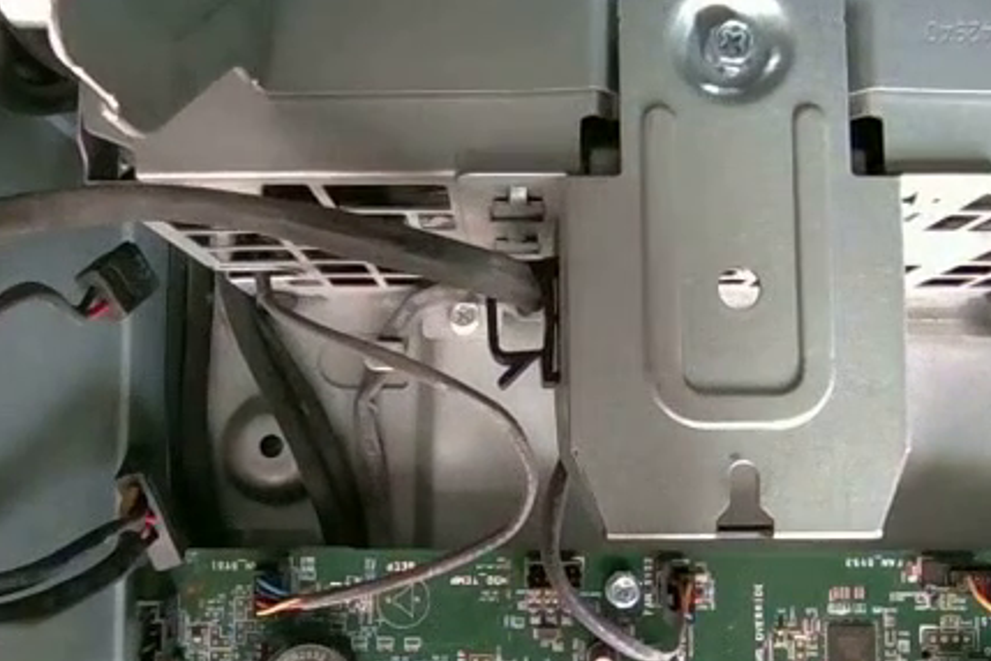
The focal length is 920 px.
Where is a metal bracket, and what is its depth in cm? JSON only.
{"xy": [735, 359], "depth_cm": 12.8}
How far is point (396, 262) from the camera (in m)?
0.13
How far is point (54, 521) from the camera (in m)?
0.17
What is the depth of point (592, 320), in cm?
13.0
